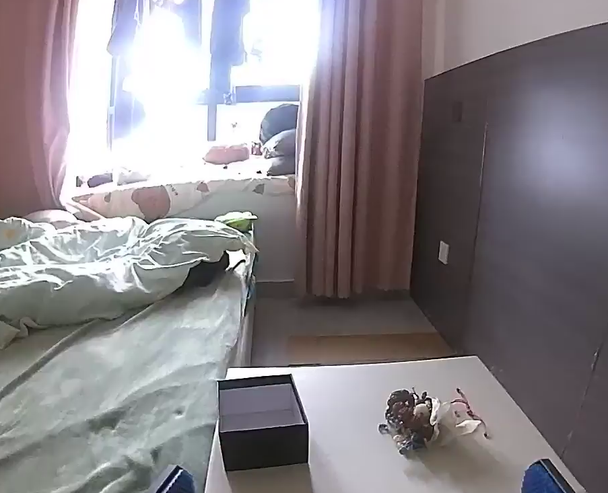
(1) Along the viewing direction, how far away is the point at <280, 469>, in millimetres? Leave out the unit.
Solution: 436
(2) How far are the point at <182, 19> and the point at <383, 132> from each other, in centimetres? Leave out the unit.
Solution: 142.1
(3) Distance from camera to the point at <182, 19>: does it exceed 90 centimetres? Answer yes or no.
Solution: Yes
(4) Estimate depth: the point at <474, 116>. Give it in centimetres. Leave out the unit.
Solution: 144.9
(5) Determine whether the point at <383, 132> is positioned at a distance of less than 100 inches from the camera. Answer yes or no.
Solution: Yes
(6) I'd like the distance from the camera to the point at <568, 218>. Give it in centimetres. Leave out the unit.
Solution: 89.9
